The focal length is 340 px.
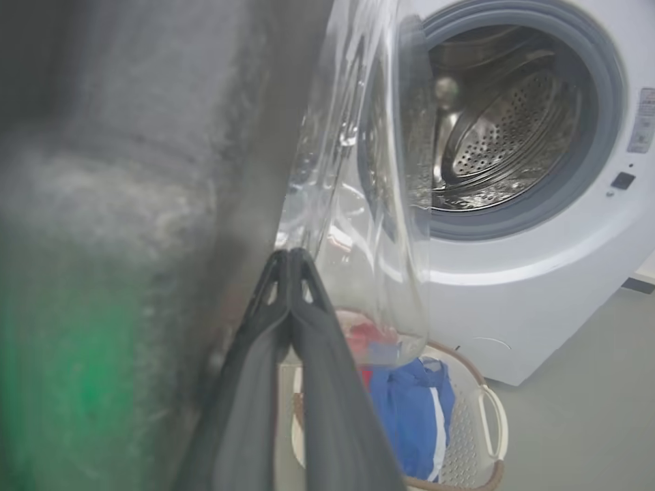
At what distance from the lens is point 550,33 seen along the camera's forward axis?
397mm

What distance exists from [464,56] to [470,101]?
67 mm

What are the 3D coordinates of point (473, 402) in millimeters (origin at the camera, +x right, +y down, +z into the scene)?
(238, 258, 566)

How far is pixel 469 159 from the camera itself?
1.755 ft

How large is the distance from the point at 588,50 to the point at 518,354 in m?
0.531

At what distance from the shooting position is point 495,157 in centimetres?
52.5

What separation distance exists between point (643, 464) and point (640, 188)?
0.603 meters

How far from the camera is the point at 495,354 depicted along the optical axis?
0.693m

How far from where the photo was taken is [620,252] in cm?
51.9

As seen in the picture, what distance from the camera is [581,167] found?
48.1 cm

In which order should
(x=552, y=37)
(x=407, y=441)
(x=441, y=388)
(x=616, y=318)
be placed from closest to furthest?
(x=552, y=37)
(x=407, y=441)
(x=441, y=388)
(x=616, y=318)

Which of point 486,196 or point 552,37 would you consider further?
point 486,196

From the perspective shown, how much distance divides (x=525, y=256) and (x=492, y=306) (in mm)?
109

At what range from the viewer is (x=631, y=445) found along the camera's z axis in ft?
2.344

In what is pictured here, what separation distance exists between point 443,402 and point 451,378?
0.159 feet

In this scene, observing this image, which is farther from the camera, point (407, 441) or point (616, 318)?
point (616, 318)

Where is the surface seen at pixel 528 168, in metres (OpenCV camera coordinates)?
(0.306, -0.118, 0.522)

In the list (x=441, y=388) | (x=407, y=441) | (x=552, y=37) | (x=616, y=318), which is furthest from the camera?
(x=616, y=318)

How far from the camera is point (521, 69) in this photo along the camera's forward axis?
1.437 feet

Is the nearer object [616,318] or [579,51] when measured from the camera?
[579,51]

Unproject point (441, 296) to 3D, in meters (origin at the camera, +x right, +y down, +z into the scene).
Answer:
(0.207, 0.093, 0.627)

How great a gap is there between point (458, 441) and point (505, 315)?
0.233 meters

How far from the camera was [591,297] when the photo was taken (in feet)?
1.877
